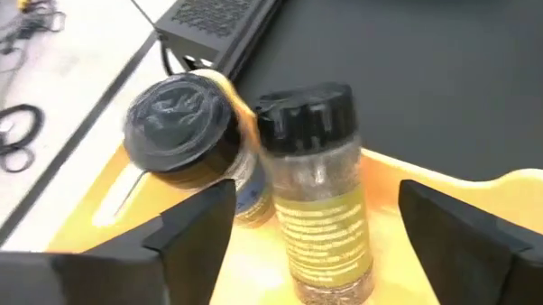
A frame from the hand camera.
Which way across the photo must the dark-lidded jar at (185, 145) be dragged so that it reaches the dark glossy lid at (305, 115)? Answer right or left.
Right.
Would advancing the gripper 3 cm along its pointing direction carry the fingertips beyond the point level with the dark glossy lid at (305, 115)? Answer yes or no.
Yes.
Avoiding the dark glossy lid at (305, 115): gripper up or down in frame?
Down.
